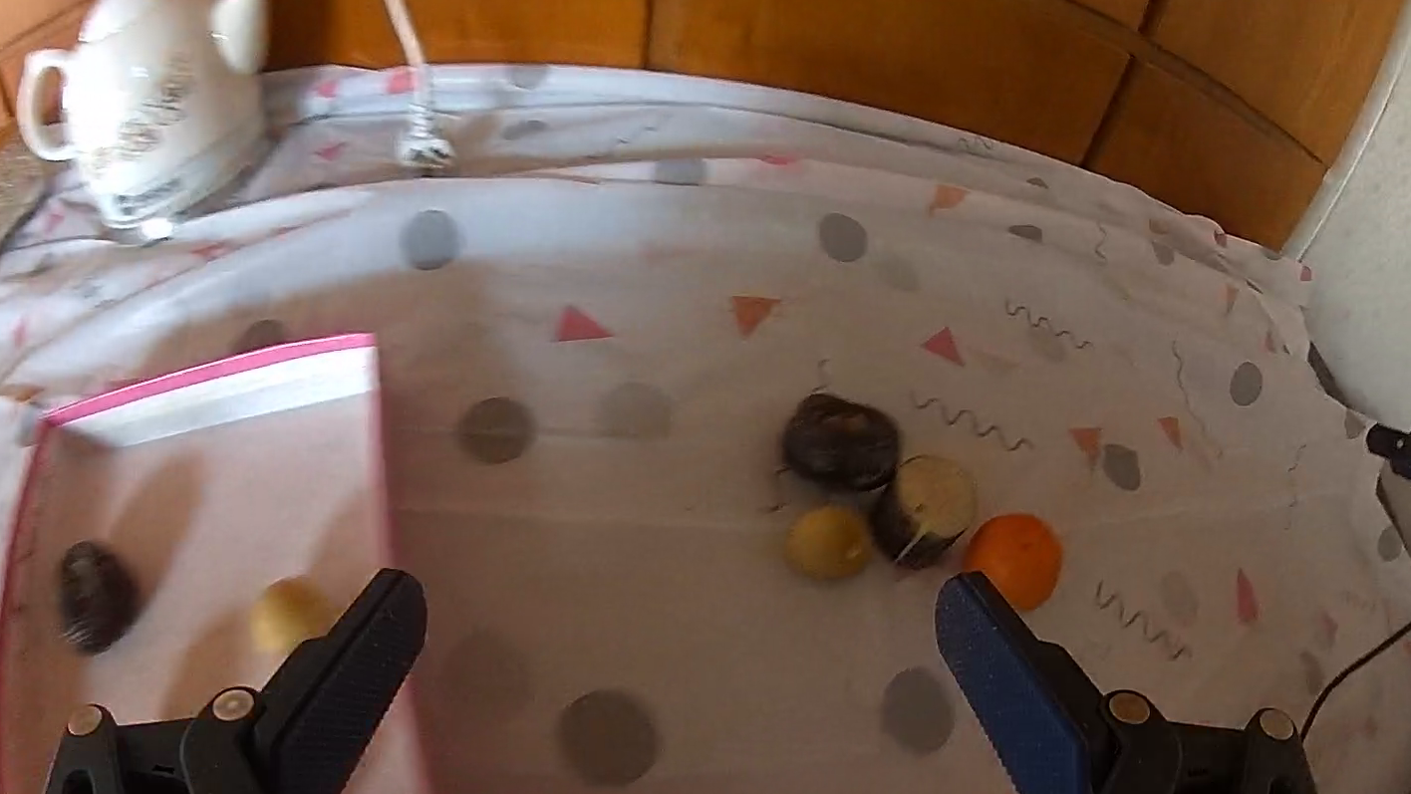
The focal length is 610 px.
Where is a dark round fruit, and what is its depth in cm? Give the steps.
Position in the image: (842, 443)
Edges: (786, 427), (898, 463)
Apparent size = sqrt((898 - 786)^2 + (463 - 427)^2) = 118 px
Actual size ≈ 4.3 cm
Distance from the camera = focal length * actual size / apparent size = 610 * 4.3 / 118 = 22.2 cm
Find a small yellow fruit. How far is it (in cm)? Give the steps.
Position in the image: (825, 546)
Edges: (785, 542), (870, 542)
Apparent size = 870 - 785 = 85 px
Actual size ≈ 2.9 cm
Distance from the camera = focal length * actual size / apparent size = 610 * 2.9 / 85 = 20.8 cm
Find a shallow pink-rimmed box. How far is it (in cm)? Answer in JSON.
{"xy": [238, 474], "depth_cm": 18.9}
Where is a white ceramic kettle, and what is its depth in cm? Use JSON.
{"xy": [188, 137], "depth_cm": 25.9}
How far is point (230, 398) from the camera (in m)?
0.20
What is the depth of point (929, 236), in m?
0.33
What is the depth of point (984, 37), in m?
0.35
